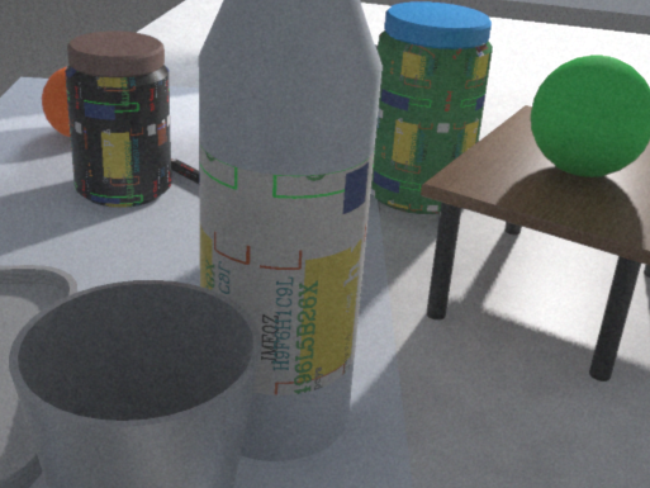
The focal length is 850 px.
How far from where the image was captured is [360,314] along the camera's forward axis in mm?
523

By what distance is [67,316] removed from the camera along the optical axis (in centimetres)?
34.2

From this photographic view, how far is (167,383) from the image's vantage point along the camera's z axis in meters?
0.37

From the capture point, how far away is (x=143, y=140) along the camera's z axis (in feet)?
1.98

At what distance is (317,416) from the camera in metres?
0.40

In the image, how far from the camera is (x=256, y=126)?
329 millimetres

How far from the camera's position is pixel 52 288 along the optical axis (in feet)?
1.72

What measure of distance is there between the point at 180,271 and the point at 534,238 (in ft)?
0.85

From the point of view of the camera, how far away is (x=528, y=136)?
554mm

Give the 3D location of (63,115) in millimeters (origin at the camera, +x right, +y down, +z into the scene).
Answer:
(-214, -105, 700)

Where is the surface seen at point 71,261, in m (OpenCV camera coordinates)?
(-0.165, 0.011, 0.558)

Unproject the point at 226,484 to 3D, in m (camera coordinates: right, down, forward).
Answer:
(-0.038, 0.092, 0.330)

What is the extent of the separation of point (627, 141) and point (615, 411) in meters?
0.15

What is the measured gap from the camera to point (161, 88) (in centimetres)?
60.0
